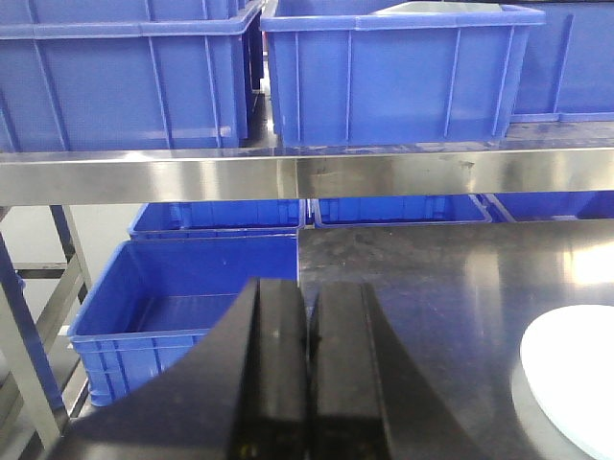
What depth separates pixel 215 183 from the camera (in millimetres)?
608

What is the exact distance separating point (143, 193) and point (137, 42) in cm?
18.3

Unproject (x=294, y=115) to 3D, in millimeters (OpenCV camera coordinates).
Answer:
(-2, -125, 631)

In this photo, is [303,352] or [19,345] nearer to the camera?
[303,352]

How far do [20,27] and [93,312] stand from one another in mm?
557

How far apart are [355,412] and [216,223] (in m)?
1.39

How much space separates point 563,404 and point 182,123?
51.1cm

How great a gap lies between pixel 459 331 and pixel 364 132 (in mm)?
296

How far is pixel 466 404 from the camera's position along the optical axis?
0.38m

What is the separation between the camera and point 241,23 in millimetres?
572

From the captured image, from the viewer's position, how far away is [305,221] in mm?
1217

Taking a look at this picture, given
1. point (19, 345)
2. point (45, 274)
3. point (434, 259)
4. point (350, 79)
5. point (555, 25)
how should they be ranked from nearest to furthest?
point (434, 259) → point (350, 79) → point (555, 25) → point (19, 345) → point (45, 274)

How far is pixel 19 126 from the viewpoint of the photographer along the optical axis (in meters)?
0.62

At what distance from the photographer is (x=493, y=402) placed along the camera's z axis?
0.38 m

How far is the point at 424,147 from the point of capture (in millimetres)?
622

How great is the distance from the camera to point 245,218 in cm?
143.1

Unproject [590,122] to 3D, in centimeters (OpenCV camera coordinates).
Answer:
(44.6, -13.3, 72.5)

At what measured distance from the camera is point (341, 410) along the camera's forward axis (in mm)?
73

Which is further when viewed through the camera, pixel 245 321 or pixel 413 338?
pixel 413 338

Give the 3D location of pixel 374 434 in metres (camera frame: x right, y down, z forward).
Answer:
(0.011, 0.033, 0.069)

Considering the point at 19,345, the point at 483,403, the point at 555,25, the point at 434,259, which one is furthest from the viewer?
the point at 19,345

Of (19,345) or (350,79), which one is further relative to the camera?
(19,345)

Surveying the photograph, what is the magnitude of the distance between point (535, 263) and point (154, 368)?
2.156 ft
